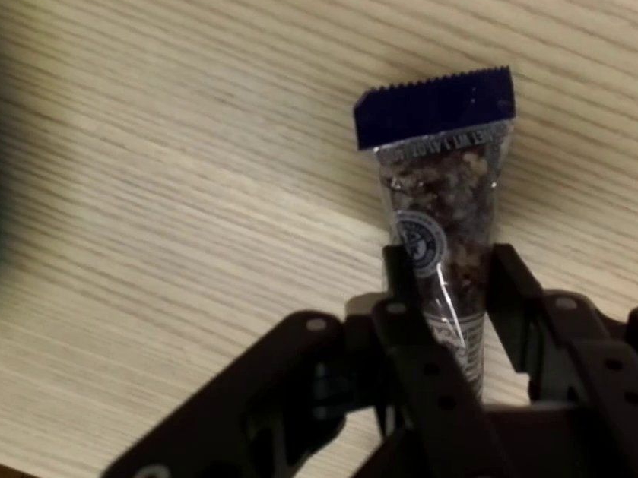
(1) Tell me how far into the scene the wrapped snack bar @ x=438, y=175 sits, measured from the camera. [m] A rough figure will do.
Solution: Approximately 0.14 m
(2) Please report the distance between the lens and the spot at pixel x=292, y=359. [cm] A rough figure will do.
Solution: Approximately 11 cm
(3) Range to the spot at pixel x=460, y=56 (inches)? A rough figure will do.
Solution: Approximately 6 in
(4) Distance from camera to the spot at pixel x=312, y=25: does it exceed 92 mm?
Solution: Yes
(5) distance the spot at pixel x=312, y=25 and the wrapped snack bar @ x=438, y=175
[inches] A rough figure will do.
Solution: Approximately 2 in
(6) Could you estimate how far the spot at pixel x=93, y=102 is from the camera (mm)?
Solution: Approximately 179 mm
